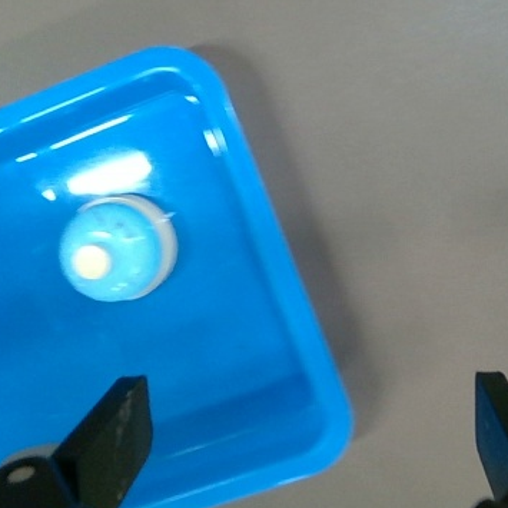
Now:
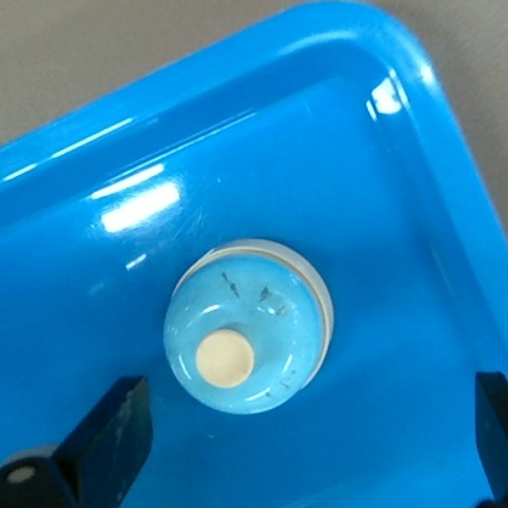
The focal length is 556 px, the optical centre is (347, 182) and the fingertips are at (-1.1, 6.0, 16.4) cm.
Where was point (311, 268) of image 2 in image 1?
[161, 214]
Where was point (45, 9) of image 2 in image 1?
out of view
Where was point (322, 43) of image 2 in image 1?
[162, 74]
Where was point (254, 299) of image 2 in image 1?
[113, 229]
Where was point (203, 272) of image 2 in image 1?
[85, 212]
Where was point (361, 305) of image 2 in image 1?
[195, 241]
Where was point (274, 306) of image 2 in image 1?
[125, 234]
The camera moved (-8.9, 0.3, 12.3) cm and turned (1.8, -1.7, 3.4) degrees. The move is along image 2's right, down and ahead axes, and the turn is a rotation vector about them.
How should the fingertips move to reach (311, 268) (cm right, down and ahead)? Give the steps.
Same point in image 1: (161, 214)
Lens distortion: small
Without the rotation = (161, 214) rotated by (-1.8, 1.7, -3.4) degrees = (181, 242)
Disparity in x = 181 - 311 = -130 px
Pixels from centre = 181 - 347 = -166 px
Depth = (focal length * move right - pixels from centre * move ahead) / disparity = (556 * (-8.9) - (-166) * 12.3) / (-130) = (-4948.4 - (-2041.8)) / (-130) = -2906.6 / (-130) = 22.4 cm
Right of the camera = (x - centre x) * depth / focal length = (311 - 347) * 22.4 / 556 = -1.5 cm
Down from the camera = (y - centre y) * depth / focal length = (268 - 182) * 22.4 / 556 = 3.5 cm
Offset = (right, down, depth) - fingertips = (-1.5, 3.5, 22.4) - (-1.1, 6.0, 16.4) = (-0.4, -2.5, 6.0) cm
If I closed now, would that point be between the fingertips? no
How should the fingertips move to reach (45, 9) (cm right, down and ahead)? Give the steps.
Same point in image 1: out of view, so can't triangulate
Depth ~ 22.8 cm
Right of the camera ~ -12.6 cm
Down from the camera ~ -7.2 cm
Offset = (right, down, depth) - fingertips = (-12.6, -7.2, 22.8) - (-1.1, 6.0, 16.4) = (-11.5, -13.2, 6.4) cm
If I closed now, would that point be between the fingertips? no
